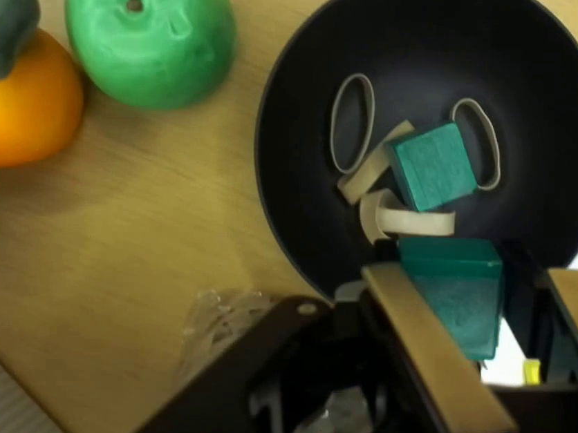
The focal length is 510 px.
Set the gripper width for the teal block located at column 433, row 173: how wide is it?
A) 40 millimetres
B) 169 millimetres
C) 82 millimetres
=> A
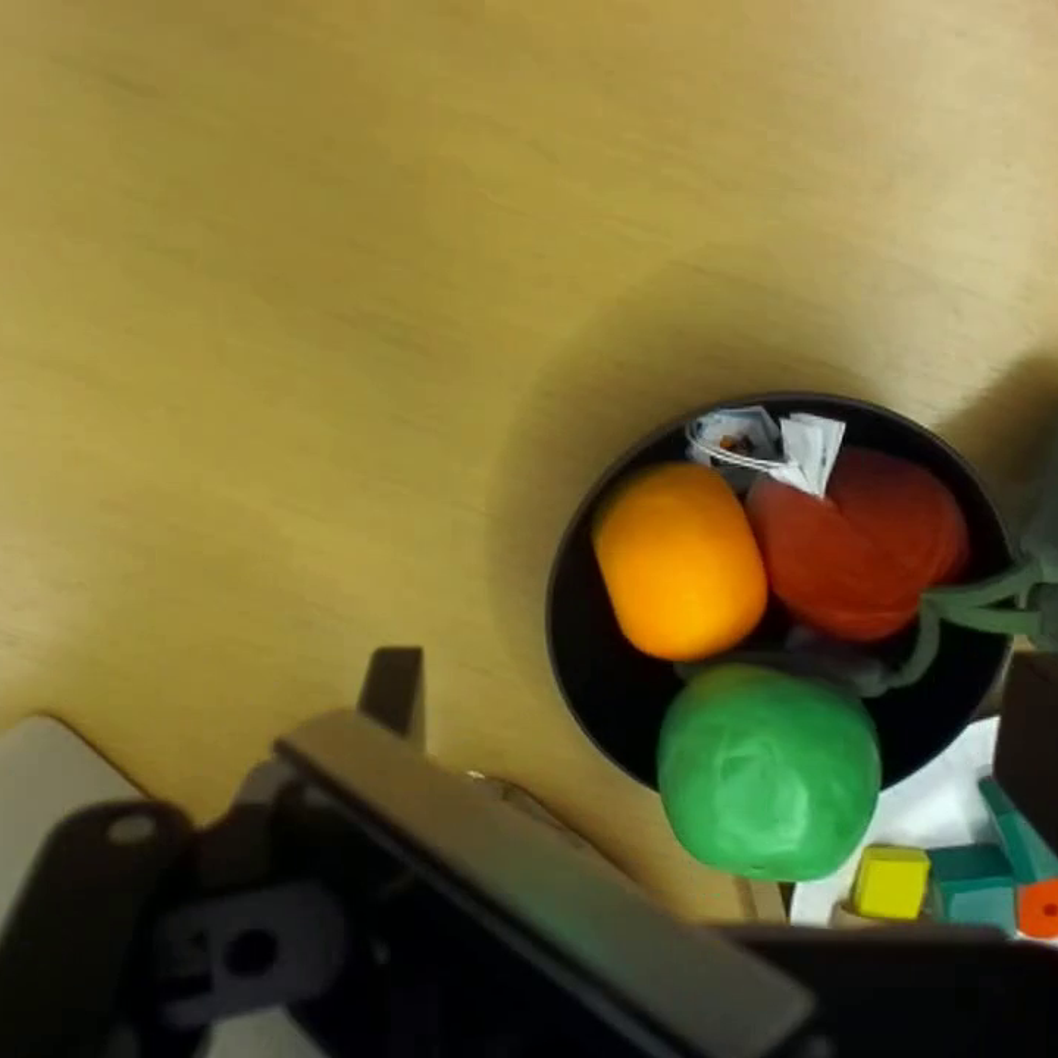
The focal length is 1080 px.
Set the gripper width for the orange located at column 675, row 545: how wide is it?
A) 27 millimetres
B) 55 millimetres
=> B
